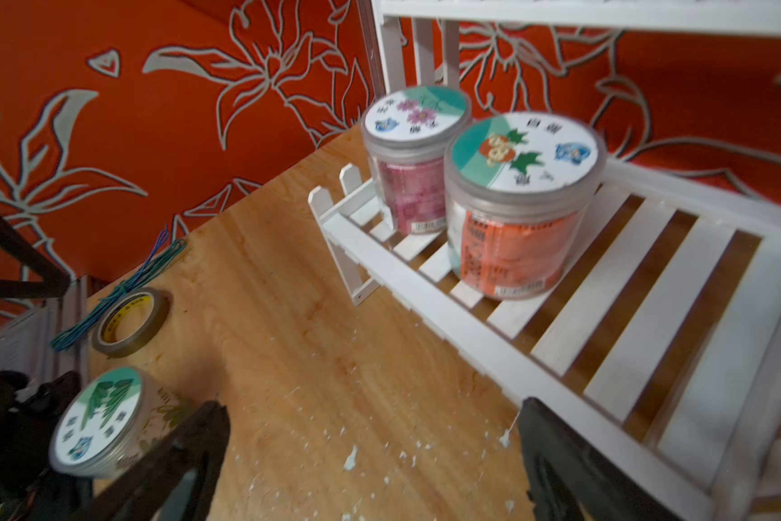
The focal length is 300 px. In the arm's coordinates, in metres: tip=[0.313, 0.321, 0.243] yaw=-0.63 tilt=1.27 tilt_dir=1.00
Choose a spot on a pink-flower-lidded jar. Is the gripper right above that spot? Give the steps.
Pink-flower-lidded jar: at (415, 119)
Going straight down, the gripper lands at: (422, 518)
Gap right in the picture ≈ 0.031 m (measured in the arm's xy plane; from this camera angle, the point appears left of the landing spot)
Gap up in the picture ≈ 0.185 m
Picture right, in the arm's axes = (cos(yaw), sin(yaw)) = (cos(-0.63), sin(-0.63)) = (0.808, -0.589)
Picture up, in the arm's axes = (-sin(yaw), cos(yaw)) = (0.589, 0.808)
Move = gap right × picture right + gap up × picture up = 0.031 × (0.808, -0.589) + 0.185 × (0.589, 0.808) = (0.134, 0.131) m
Target = tip + move = (0.313, 0.321) + (0.134, 0.131) = (0.447, 0.452) m
Length of the move = √(0.134² + 0.131²) = 0.187 m
Lined up (within 0.02 m)? 0.187 ≥ 0.02, so no
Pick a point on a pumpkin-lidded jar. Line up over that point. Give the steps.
Pumpkin-lidded jar: at (523, 152)
Going straight down, the gripper lands at: (422, 518)
Gap right in the picture ≈ 0.087 m
Gap up in the picture ≈ 0.125 m
Picture right, in the arm's axes = (cos(yaw), sin(yaw)) = (cos(-0.63), sin(-0.63)) = (0.808, -0.589)
Picture up, in the arm's axes = (-sin(yaw), cos(yaw)) = (0.589, 0.808)
Move = gap right × picture right + gap up × picture up = 0.087 × (0.808, -0.589) + 0.125 × (0.589, 0.808) = (0.144, 0.050) m
Target = tip + move = (0.313, 0.321) + (0.144, 0.050) = (0.457, 0.371) m
Length of the move = √(0.144² + 0.050²) = 0.152 m
Lined up before the move (within 0.02 m)? 0.152 ≥ 0.02, so no
